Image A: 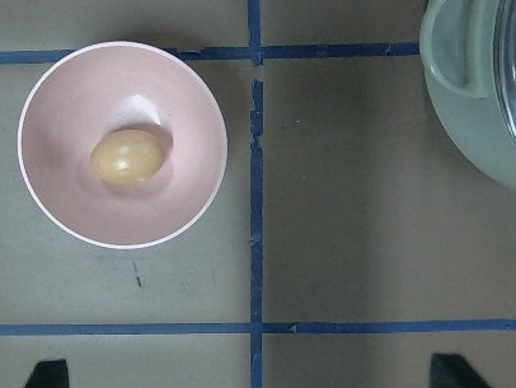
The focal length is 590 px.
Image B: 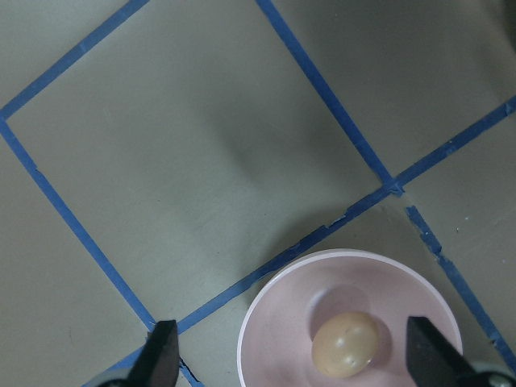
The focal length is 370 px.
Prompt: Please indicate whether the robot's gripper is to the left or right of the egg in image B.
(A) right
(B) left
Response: B

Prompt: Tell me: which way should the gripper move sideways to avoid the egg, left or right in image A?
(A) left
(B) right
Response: B

